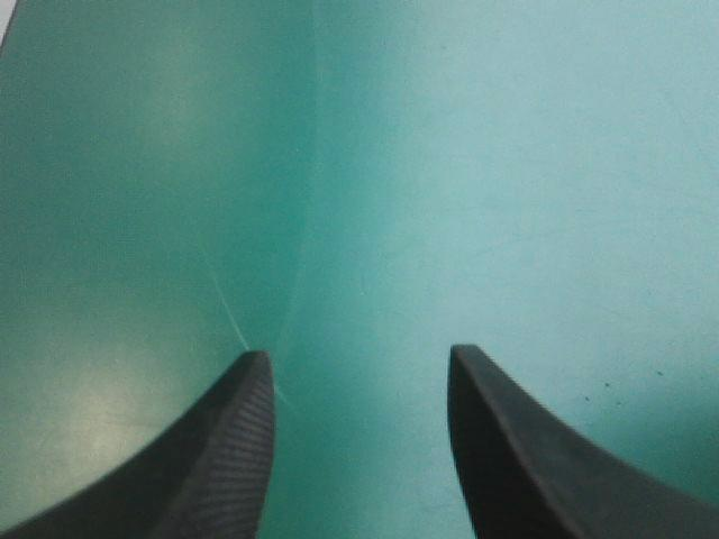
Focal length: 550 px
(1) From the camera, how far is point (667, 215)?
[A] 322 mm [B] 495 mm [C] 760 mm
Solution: [A] 322 mm
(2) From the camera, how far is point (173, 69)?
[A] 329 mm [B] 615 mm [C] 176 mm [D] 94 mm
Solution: [A] 329 mm
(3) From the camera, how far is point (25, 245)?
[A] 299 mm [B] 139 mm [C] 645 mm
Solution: [A] 299 mm
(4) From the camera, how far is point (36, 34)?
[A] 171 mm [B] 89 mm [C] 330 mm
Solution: [C] 330 mm
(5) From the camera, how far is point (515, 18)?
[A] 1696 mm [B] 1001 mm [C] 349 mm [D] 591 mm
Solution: [C] 349 mm
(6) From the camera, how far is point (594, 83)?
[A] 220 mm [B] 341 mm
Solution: [B] 341 mm
